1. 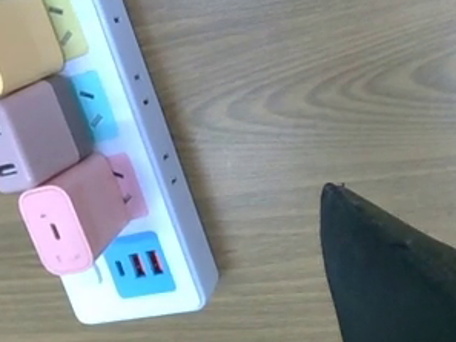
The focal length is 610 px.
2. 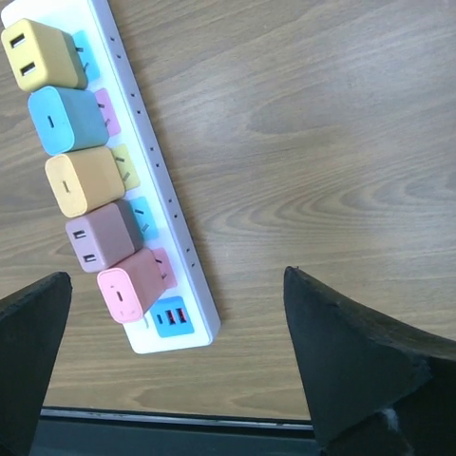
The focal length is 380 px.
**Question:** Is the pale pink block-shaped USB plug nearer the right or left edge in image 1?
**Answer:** Left

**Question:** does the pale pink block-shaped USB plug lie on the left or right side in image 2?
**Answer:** Left

